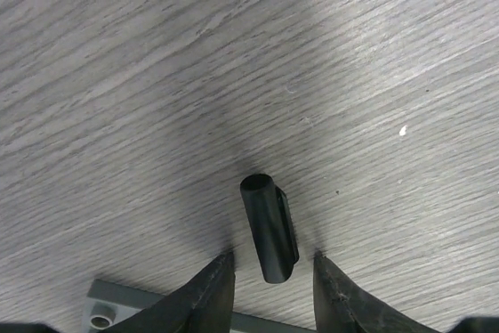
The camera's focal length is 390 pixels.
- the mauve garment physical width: No mauve garment visible
- black marker cap position in the image: 269,227
